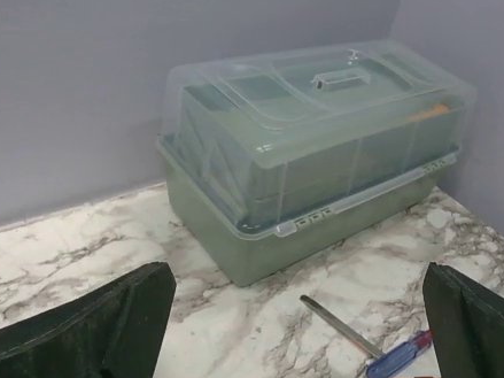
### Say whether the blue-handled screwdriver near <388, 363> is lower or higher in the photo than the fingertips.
The blue-handled screwdriver near <388, 363> is lower in the photo.

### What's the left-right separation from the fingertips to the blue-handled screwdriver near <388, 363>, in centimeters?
Around 8.8 centimeters to the right.

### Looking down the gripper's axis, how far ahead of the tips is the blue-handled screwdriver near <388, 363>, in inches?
4.8 inches along the approach axis.

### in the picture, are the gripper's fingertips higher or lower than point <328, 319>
In the picture, the gripper's fingertips appear higher than point <328, 319>.

